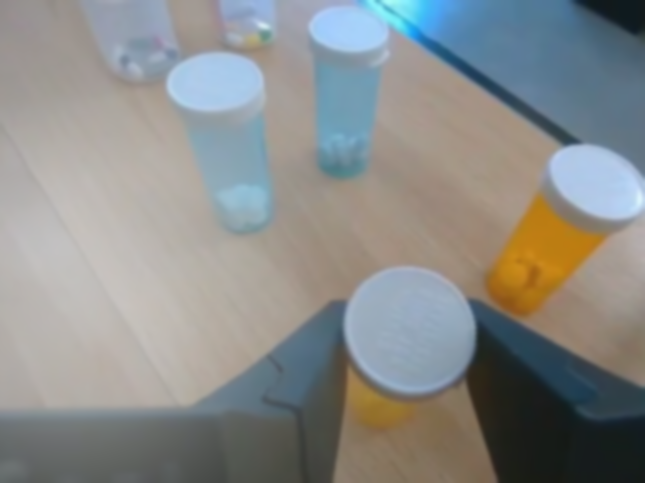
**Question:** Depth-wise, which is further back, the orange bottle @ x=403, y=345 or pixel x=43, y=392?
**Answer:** Pixel x=43, y=392 lies farther out.

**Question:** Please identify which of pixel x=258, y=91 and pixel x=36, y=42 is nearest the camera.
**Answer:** The closer one is pixel x=258, y=91.

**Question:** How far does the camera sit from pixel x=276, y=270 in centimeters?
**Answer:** Somewhere near 16.4 cm.

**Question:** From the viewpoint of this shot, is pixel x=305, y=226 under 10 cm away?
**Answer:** no

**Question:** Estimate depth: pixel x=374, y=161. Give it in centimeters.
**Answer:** The camera is 19.4 cm from pixel x=374, y=161.

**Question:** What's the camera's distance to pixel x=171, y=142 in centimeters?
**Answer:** Estimated at 19.9 cm.

